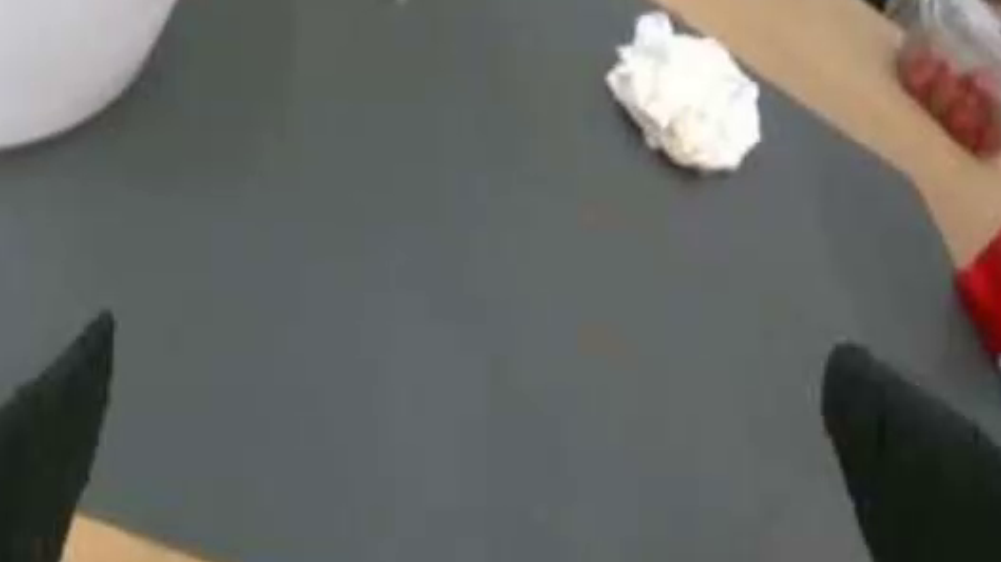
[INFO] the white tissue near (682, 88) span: 9cm
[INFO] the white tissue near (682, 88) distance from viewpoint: 45cm
